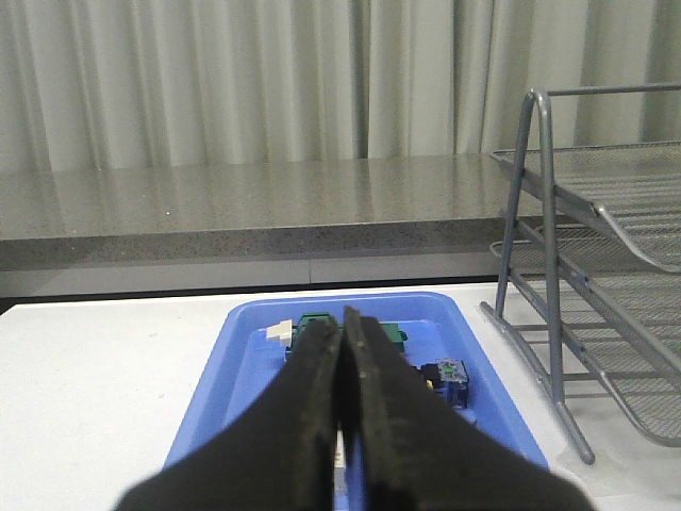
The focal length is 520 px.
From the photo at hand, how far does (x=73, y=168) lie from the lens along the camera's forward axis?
1.250 m

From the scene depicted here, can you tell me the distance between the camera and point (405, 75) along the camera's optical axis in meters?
1.218

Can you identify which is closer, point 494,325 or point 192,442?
point 192,442

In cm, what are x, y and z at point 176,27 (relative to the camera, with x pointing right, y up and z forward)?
(-36.9, 45.7, 117.3)

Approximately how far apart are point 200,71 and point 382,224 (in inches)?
28.89

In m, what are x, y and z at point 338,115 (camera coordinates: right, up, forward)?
(-0.005, 0.274, 1.228)

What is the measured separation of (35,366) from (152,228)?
23.0cm

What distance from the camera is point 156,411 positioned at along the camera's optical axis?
0.483 m

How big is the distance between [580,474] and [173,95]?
110.8 cm

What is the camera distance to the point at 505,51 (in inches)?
46.69

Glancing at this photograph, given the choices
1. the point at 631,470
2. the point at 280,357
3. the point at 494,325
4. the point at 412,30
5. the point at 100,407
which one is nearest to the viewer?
the point at 631,470

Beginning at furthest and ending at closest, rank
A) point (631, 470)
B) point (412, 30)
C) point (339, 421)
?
point (412, 30) > point (631, 470) > point (339, 421)

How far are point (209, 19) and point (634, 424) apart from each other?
112.1 cm

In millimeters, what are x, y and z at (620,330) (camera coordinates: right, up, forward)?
(194, -68, 365)

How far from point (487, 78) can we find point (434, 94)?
0.414 ft

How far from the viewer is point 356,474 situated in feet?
0.295

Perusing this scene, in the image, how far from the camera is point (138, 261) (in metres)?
0.724

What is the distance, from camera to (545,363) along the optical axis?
51.5 centimetres

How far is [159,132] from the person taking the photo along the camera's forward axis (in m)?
1.252

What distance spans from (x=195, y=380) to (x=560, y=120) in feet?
3.470

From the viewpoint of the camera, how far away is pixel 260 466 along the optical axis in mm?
63

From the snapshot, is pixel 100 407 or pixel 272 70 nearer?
pixel 100 407

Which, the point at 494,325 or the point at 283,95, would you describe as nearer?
the point at 494,325
